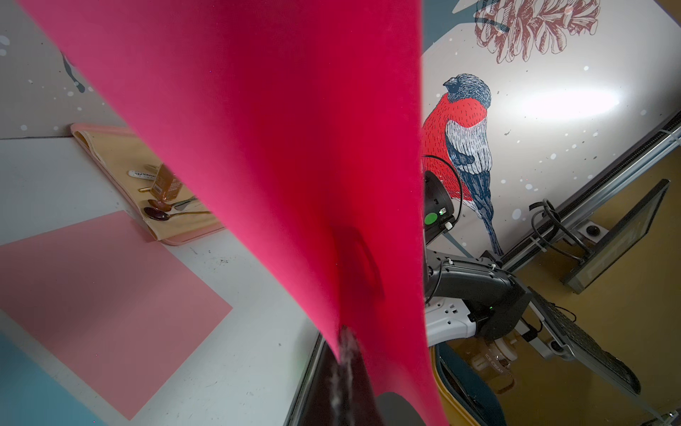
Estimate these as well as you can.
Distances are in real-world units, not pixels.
est. distance the spot at x=128, y=240 to the spot at x=209, y=254:
146 mm
the spot at x=84, y=230 depth estimate:
423 mm
the spot at x=84, y=230 distance from the spot at x=160, y=395:
301 mm
camera distance difference the spot at x=463, y=185 vs the spot at x=209, y=254:
87 mm
the spot at x=522, y=249 to the spot at x=160, y=395 depth separation:
286 mm
distance from camera to the spot at x=128, y=240:
457 mm
